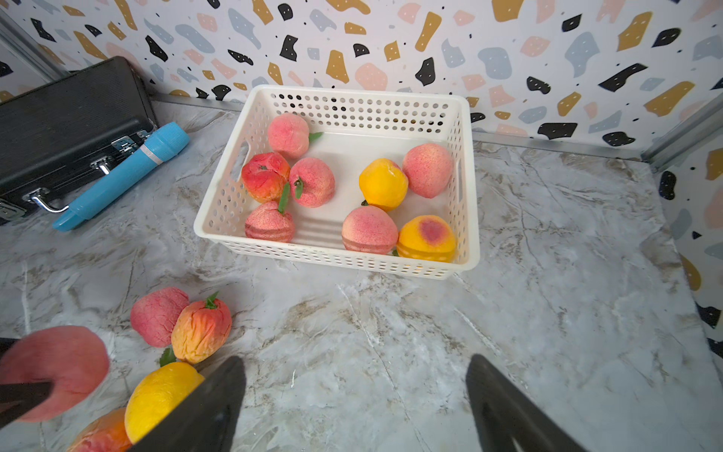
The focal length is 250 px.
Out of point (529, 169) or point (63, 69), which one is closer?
point (529, 169)

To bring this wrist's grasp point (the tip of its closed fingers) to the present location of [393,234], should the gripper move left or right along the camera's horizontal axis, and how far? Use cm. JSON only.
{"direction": "right", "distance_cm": 4.6}

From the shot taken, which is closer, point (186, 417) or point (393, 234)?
point (186, 417)

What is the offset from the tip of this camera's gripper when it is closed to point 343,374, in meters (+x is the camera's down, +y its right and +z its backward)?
(0.120, -0.016, -0.214)

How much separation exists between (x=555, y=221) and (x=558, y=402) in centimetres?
22.2

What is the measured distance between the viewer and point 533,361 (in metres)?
0.305

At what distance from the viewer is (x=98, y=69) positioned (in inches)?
18.81

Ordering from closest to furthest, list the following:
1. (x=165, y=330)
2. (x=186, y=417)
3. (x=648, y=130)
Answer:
(x=186, y=417) < (x=165, y=330) < (x=648, y=130)

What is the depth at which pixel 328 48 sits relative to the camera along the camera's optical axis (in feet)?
1.342

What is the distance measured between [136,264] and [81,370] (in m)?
0.185

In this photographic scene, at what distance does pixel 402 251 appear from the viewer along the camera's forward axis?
0.324m

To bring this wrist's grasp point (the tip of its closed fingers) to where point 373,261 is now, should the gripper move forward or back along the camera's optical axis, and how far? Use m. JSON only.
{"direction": "forward", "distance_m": 0.217}

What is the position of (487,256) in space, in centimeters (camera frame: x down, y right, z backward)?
(4.2, 18.6, -36.1)

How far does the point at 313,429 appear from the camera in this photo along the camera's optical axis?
0.288 meters

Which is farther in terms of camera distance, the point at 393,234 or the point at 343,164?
the point at 343,164

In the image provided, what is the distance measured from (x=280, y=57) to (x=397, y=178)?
299 millimetres

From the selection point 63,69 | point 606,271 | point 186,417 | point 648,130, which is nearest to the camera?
point 186,417

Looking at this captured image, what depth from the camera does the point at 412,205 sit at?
0.394 meters

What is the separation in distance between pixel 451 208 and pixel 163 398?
389mm

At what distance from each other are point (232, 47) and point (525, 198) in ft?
1.780

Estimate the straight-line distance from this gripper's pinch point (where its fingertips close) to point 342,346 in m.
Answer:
0.246

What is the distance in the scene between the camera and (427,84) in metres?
0.425

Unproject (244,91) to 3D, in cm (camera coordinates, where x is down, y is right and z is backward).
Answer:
(-25.2, -22.7, -51.7)

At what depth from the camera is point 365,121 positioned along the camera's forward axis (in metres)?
0.435

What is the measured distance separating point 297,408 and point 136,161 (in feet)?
1.435

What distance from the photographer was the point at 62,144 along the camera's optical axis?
401mm

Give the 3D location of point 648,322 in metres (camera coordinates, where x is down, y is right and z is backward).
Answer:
(0.114, 0.365, -0.317)
